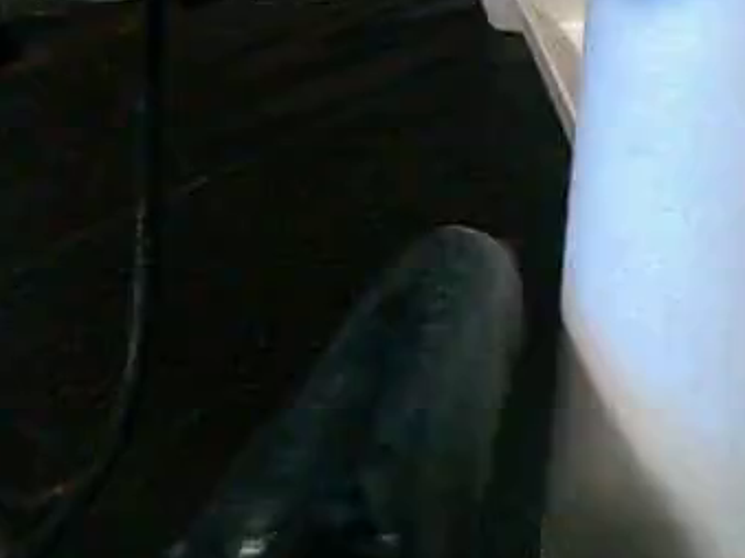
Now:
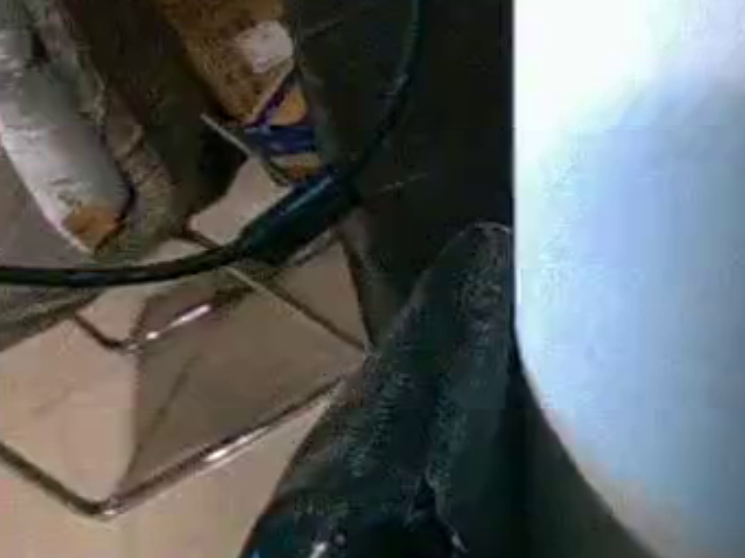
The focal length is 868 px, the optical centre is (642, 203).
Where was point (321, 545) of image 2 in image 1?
on the gripper
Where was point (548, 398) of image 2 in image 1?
out of view
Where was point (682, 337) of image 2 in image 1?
out of view
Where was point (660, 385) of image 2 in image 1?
out of view
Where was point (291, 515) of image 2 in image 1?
on the gripper
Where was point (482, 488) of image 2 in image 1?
on the gripper
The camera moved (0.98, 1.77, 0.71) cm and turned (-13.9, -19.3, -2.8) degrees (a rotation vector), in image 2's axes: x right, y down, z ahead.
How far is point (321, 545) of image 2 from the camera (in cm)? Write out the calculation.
Match in image 1: it moves with the camera, so can't triangulate
Depth by eye ~ 5.9 cm
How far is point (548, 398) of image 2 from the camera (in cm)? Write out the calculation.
Match in image 1: out of view, so can't triangulate
Depth by eye ~ 7.4 cm
